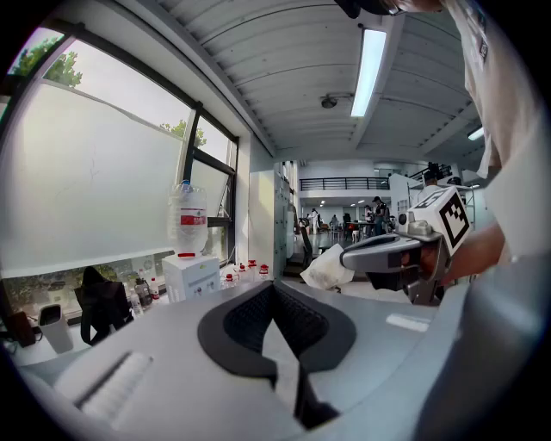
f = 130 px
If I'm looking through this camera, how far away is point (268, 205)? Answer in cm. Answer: Its depth is about 188.6 cm.
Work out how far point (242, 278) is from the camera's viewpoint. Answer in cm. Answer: About 140.7 cm from the camera.
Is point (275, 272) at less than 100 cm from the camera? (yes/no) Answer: No.
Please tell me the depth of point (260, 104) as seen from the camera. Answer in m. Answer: That's 1.642 m.
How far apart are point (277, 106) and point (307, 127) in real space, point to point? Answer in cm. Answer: My estimate is 78.5 cm.
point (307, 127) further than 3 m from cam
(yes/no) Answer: No.
